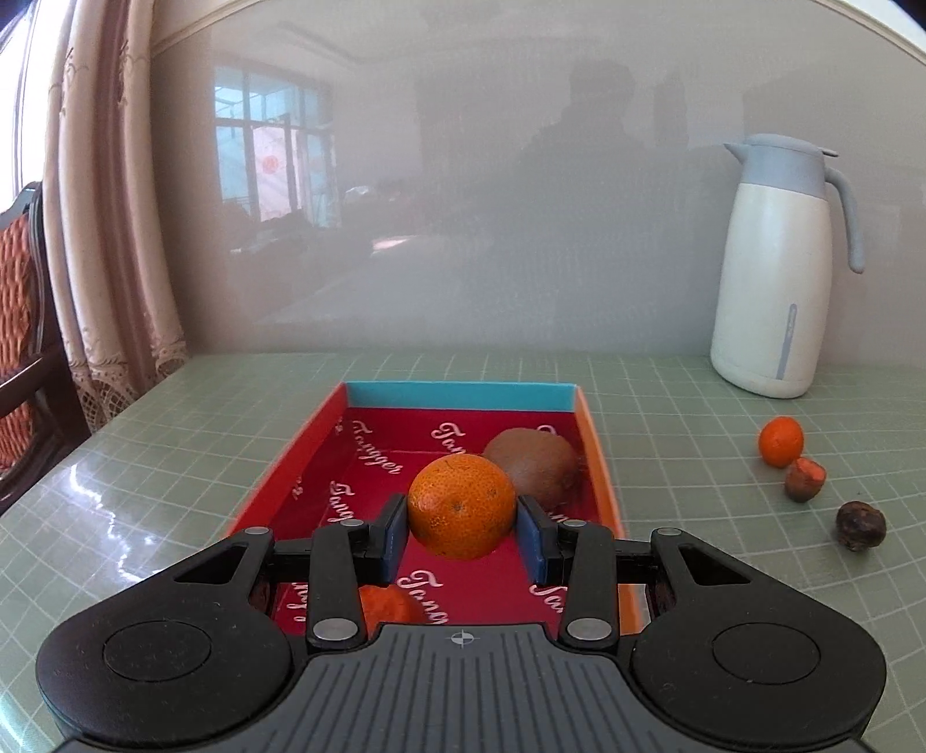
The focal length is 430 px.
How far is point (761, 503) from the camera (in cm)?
23.7
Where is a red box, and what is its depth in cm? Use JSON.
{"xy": [371, 452], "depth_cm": 31.6}
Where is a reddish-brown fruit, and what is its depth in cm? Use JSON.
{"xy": [805, 478], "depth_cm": 21.9}
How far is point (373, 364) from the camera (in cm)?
46.8
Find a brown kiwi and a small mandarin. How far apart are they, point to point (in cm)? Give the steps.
Brown kiwi: pixel (533, 467), depth ≈ 23.5 cm
Small mandarin: pixel (782, 441), depth ≈ 25.1 cm
Difference across the image ≈ 19.4 cm
Depth difference = 25.1 - 23.5 = 1.6 cm
Total distance = √(difference across the image² + depth difference²) = √(19.4² + 1.6²) = 19.5 cm
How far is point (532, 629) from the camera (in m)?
0.061
